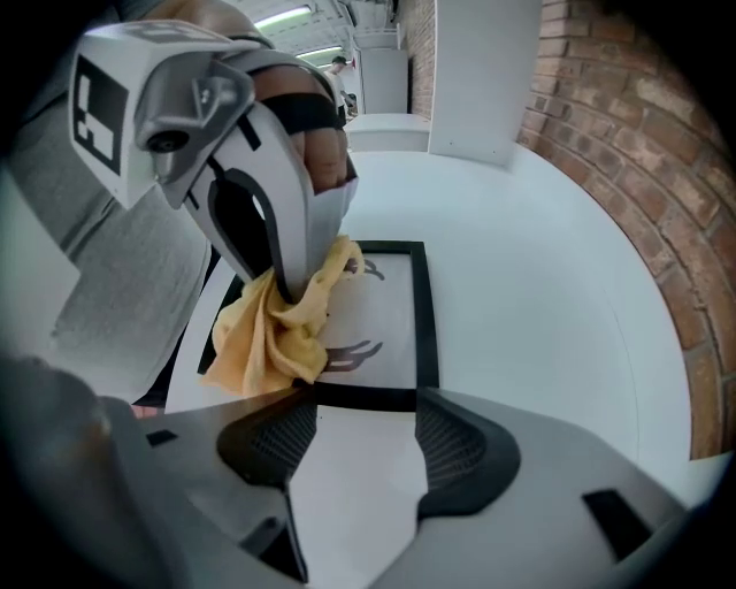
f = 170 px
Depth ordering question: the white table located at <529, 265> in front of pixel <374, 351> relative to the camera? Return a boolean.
false
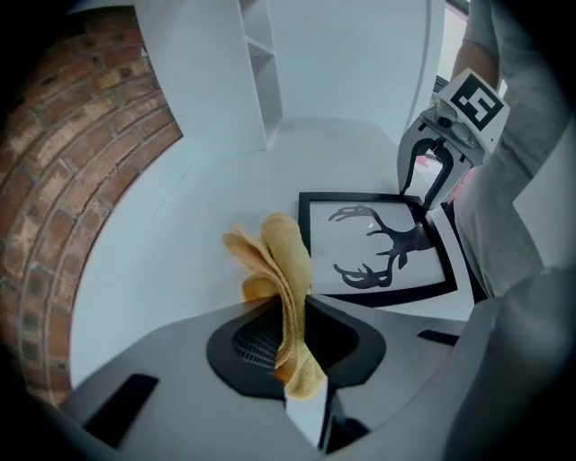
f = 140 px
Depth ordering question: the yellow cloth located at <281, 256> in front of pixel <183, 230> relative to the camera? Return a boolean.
true
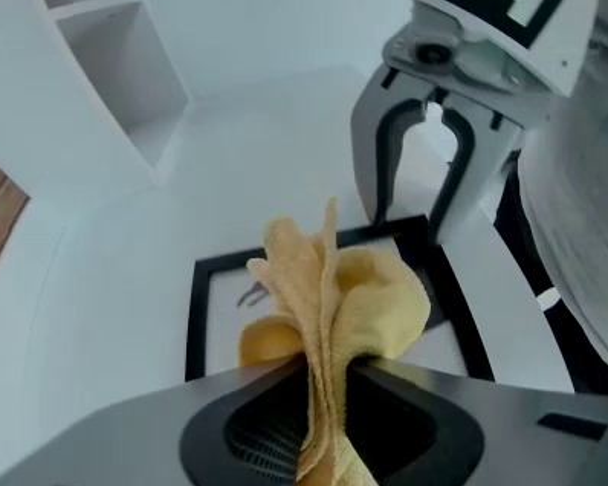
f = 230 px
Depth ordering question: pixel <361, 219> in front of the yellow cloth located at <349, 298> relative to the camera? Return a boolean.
false
